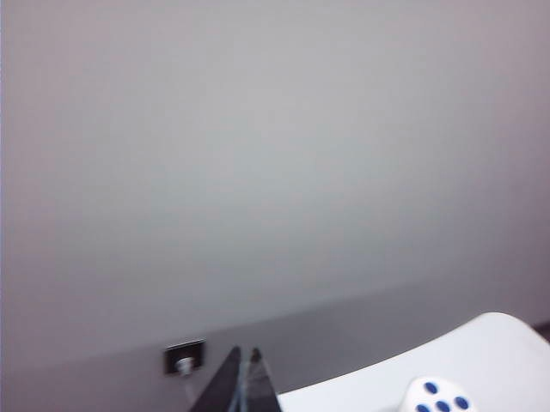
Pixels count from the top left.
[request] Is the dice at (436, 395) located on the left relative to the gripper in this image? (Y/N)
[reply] N
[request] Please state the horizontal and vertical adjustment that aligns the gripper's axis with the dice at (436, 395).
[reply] 18.0 centimetres to the right, then 31.8 centimetres down
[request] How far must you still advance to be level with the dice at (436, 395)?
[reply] Roughly 21.9 centimetres
